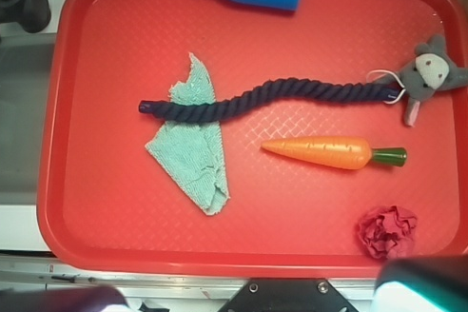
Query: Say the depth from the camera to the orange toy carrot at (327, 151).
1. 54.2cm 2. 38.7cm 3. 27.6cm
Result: 3
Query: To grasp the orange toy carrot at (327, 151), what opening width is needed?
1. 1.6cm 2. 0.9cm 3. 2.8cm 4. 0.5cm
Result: 3
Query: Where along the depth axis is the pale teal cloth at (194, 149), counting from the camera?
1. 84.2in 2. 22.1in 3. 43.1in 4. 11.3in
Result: 4
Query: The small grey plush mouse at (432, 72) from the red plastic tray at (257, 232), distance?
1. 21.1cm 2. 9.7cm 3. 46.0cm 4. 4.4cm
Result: 1
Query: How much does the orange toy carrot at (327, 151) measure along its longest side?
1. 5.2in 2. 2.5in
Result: 1
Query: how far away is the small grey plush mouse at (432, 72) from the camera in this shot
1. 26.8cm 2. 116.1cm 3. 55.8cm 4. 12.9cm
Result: 1
